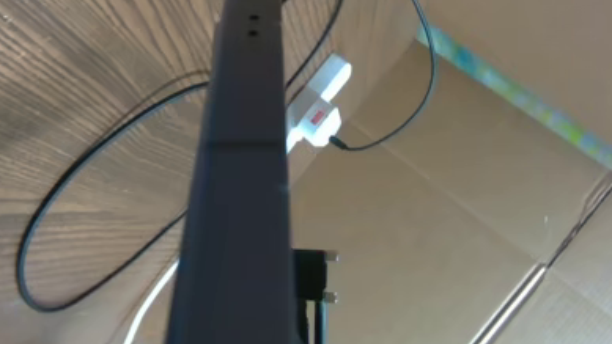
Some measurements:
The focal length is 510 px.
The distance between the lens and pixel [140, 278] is 586 millimeters.
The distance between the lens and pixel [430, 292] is 982 millimeters.
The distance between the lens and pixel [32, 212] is 306 millimeters.
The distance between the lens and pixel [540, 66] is 879 millimeters.
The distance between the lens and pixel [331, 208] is 1017 millimeters.
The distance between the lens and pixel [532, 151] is 1010 millimeters.
